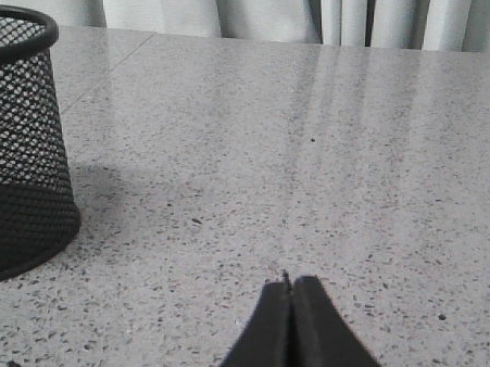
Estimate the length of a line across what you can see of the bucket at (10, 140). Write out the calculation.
Physical span ≈ 12.2 cm
Endpoints: (10, 5), (10, 277)
Span in the image = 277 - 5 = 272 px
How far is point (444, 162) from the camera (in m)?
0.344
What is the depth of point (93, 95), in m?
0.420
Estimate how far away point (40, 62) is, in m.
0.209
